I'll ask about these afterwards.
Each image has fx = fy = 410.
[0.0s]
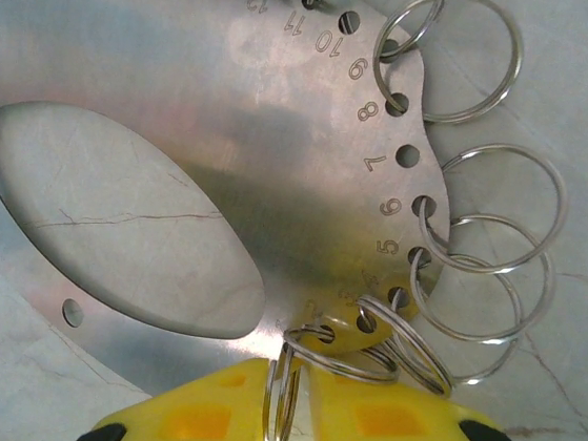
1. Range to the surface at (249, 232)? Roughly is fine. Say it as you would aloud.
Ten centimetres.
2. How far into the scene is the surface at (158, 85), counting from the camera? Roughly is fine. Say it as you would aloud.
Ten centimetres.
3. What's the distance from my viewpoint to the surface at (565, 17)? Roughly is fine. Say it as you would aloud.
Seven centimetres.
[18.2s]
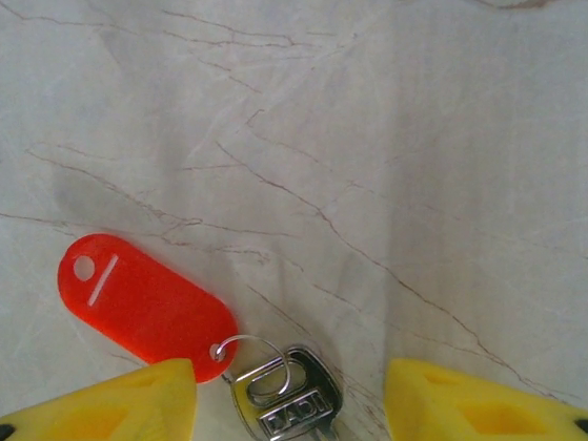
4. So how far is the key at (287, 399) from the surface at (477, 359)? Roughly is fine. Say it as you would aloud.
Four centimetres.
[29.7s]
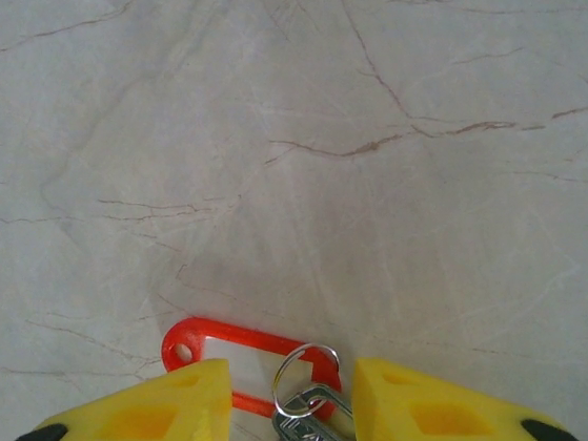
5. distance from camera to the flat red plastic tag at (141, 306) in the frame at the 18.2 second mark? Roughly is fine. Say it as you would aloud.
Ten centimetres.
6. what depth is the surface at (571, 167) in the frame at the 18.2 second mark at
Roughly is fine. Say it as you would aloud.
Eight centimetres.
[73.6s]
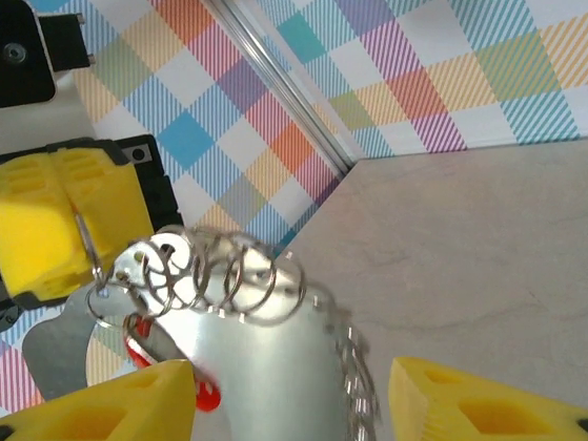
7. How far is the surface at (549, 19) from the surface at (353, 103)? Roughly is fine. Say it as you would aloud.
Thirty-nine centimetres.
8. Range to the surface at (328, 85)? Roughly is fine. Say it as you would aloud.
Eighty-four centimetres.
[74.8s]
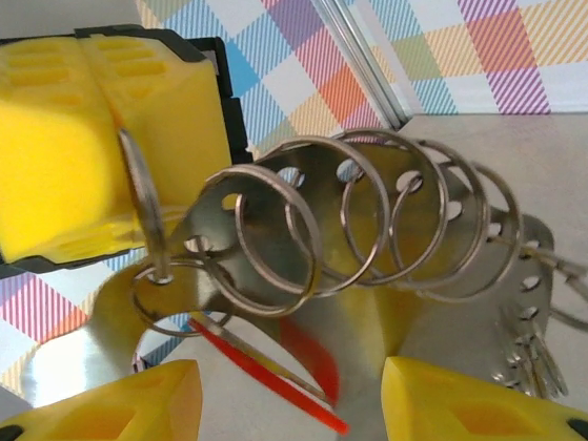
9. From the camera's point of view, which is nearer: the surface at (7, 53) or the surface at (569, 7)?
The surface at (7, 53).
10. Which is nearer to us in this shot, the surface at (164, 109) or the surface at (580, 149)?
The surface at (164, 109).
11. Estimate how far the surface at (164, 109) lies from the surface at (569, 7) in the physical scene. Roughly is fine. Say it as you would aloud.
Sixty-one centimetres.
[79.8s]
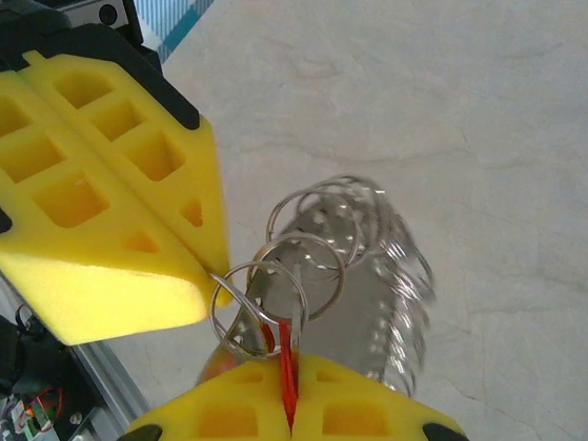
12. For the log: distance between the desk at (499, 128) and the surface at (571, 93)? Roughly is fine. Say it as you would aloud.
Seven centimetres.
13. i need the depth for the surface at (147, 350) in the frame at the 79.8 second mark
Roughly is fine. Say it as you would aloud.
Fifty centimetres.
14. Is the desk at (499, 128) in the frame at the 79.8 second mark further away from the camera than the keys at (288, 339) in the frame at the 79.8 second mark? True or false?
True.
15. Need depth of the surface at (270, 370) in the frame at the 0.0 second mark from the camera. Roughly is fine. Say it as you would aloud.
Nine centimetres.
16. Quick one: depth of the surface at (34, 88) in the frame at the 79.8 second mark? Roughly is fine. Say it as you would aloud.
Eight centimetres.
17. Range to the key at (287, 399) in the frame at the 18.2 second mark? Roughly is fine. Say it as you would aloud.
Ten centimetres.
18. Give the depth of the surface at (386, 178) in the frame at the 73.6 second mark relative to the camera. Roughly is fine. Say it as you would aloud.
Eighty-two centimetres.
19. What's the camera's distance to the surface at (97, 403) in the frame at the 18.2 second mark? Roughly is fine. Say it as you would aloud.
Seven centimetres.
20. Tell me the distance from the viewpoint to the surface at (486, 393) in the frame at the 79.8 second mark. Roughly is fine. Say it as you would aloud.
Thirty-five centimetres.
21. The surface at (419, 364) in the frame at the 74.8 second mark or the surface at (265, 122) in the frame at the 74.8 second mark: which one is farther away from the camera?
The surface at (265, 122) in the frame at the 74.8 second mark.
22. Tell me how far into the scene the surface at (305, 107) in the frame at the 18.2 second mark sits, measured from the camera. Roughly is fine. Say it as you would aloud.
Nine centimetres.
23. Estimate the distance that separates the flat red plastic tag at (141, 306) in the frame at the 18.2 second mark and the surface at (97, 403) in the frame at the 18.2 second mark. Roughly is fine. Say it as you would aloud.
Three centimetres.
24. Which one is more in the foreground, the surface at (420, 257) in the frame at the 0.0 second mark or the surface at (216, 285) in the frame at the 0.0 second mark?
The surface at (420, 257) in the frame at the 0.0 second mark.
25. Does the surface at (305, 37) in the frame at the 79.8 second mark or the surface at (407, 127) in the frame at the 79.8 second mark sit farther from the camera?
The surface at (305, 37) in the frame at the 79.8 second mark.
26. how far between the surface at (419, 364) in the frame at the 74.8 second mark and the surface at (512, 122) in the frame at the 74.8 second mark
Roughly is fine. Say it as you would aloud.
Sixty-eight centimetres.
